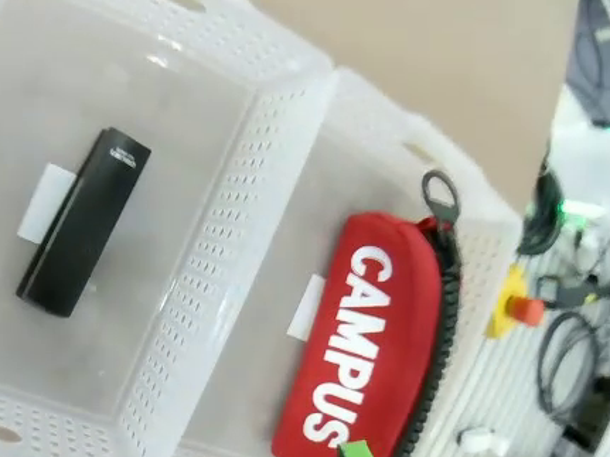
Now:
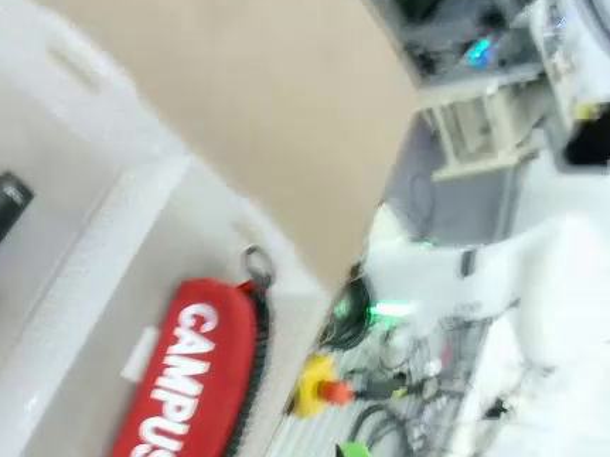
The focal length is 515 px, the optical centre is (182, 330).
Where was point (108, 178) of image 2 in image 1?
[242, 106]
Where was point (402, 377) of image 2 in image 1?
[594, 280]
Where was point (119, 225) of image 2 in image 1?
[263, 171]
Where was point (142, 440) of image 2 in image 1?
[315, 409]
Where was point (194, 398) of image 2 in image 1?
[372, 361]
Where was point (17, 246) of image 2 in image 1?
[144, 208]
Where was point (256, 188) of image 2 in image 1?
[425, 89]
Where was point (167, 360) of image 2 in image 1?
[339, 315]
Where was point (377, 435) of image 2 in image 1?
[567, 345]
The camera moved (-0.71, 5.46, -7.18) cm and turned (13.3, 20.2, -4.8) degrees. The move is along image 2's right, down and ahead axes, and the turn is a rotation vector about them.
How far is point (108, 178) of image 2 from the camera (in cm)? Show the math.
In image 1: (242, 106)
Lens distortion: too large to triangulate
Estimated depth ≈ 42.3 cm
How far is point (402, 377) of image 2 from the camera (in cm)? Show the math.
In image 1: (594, 280)
Lens distortion: too large to triangulate
Estimated depth ≈ 94.3 cm
